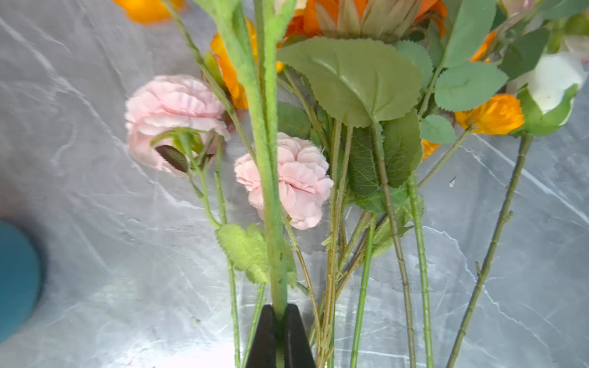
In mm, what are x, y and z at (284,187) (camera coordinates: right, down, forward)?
(-8, 2, 163)

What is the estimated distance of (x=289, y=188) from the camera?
0.535 ft

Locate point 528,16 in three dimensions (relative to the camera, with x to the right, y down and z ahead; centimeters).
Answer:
(16.0, -10.7, 16.8)

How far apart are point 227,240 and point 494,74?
207 mm

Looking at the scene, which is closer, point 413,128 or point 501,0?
point 413,128

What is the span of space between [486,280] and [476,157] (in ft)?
0.341

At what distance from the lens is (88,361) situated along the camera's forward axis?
0.588 ft

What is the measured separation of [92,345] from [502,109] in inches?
14.26

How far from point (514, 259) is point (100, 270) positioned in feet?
1.202

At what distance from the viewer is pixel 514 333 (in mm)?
214

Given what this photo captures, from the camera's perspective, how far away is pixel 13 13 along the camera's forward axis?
197 mm

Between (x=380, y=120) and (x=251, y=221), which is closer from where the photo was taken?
(x=380, y=120)

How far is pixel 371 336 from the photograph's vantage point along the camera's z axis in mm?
202

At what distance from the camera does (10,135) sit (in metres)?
0.188

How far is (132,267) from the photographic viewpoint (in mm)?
188

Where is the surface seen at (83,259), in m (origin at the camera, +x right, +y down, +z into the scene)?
(-0.182, 0.061, 0.185)

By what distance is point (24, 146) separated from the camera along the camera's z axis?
0.188 metres

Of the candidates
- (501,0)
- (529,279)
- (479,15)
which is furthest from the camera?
(529,279)

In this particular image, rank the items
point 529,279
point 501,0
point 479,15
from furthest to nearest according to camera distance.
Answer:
point 529,279 > point 501,0 > point 479,15

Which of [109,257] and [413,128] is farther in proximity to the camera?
[109,257]

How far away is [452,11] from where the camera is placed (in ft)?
0.471

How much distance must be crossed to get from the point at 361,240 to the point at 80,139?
26.4 cm

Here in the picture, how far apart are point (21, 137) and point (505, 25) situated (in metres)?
0.395
